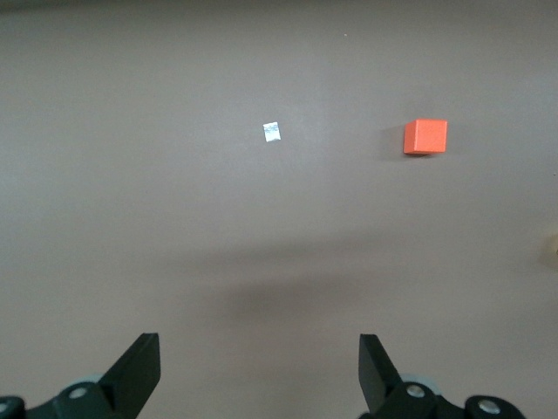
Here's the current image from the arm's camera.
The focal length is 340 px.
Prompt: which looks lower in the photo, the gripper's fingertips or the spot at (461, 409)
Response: The spot at (461, 409).

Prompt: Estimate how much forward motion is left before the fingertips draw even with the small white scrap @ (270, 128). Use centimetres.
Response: 41.5 centimetres.

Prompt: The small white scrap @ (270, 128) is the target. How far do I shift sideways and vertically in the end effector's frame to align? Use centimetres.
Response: Left 0.9 centimetres and up 16.7 centimetres.

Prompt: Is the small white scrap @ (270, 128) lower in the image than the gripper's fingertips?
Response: No.

